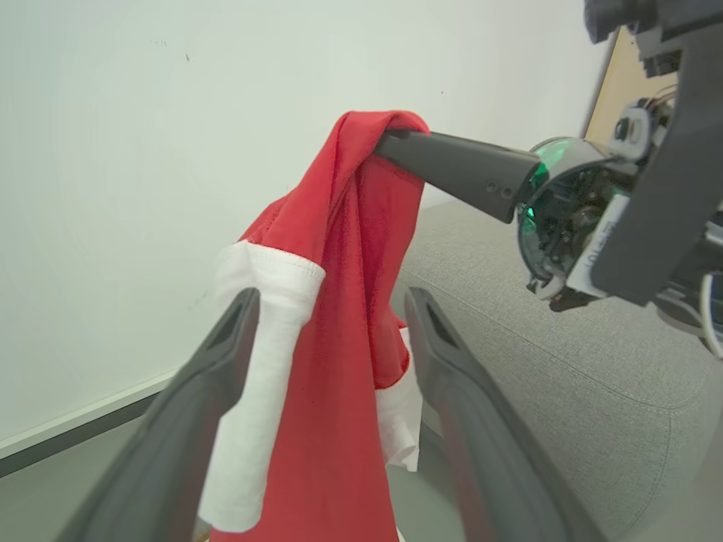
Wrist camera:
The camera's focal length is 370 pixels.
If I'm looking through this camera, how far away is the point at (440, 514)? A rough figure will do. 0.57 m
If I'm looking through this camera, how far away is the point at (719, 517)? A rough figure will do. 0.60 m
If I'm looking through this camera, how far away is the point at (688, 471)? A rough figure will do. 0.40 m
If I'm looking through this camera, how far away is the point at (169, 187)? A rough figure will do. 0.53 m
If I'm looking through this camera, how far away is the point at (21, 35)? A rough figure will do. 0.36 m
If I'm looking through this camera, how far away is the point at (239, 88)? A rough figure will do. 0.54 m
